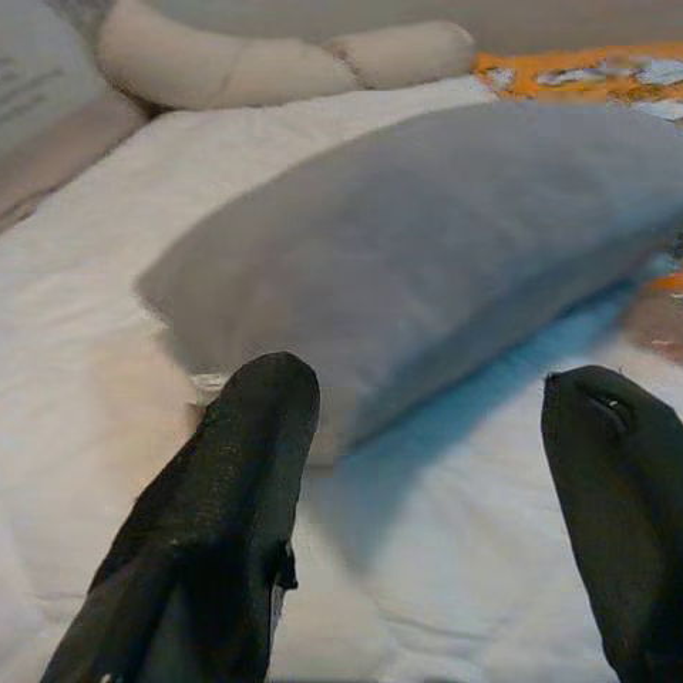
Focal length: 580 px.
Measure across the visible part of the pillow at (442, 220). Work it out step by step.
Actual size ~ 17.6 cm
Opposite edges: (383, 126), (518, 342)
Size in the image = sqrt((518 - 383)**2 + (342 - 126)**2) = 255 px
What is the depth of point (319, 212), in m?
0.31
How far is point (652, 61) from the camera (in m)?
1.05
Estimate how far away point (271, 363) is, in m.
0.10
